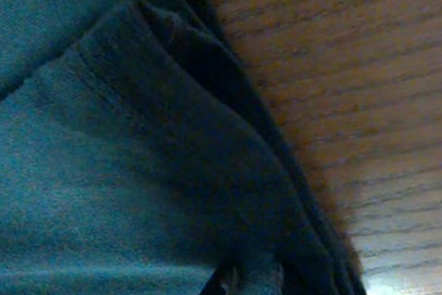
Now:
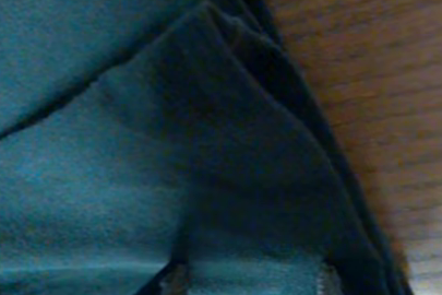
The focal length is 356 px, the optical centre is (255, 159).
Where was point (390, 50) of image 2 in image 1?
[331, 47]
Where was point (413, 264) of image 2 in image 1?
[364, 260]
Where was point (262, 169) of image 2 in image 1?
[211, 169]
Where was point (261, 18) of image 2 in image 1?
[202, 14]
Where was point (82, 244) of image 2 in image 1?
[30, 250]
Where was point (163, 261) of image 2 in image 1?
[116, 265]
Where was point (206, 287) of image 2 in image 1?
[161, 289]
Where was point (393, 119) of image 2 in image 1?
[338, 116]
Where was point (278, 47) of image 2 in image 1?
[221, 44]
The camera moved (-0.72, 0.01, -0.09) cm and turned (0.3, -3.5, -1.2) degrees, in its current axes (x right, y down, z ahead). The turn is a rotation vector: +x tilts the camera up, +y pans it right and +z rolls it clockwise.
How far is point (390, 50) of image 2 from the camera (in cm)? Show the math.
Match in image 1: (331, 47)
Lens distortion: small
Corrected for the turn = (331, 47) rotated by (-0.3, 3.5, 1.2) degrees = (356, 49)
Shift in x = 356 - 390 = -34 px
Pixels from centre = 356 - 255 = 101 px
Depth = (focal length × move right - pixels from centre × move ahead) / shift = (356 × (-0.72) - 101 × (-0.09)) / (-34) = (-256.32 - (-9.09)) / (-34) = -247.23 / (-34) = 7.3 cm
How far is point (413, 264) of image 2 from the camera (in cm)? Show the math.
Match in image 1: (364, 260)
Lens distortion: small
Corrected for the turn = (364, 260) rotated by (-0.3, 3.5, 1.2) degrees = (386, 267)
Shift in x = 386 - 413 = -27 px
Pixels from centre = 386 - 255 = 131 px
Depth = (focal length × move right - pixels from centre × move ahead) / shift = (356 × (-0.72) - 131 × (-0.09)) / (-27) = (-256.32 - (-11.79)) / (-27) = -244.53 / (-27) = 9.1 cm
